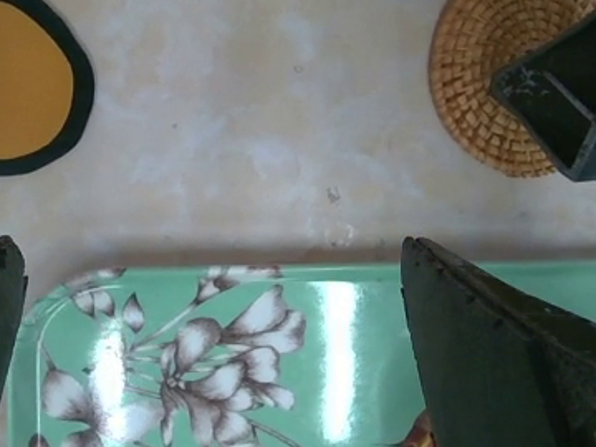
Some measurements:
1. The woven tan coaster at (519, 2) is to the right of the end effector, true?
Yep
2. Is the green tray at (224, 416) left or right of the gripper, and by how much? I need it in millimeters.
6 millimetres to the right, approximately.
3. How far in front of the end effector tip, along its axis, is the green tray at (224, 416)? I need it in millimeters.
28 millimetres forward.
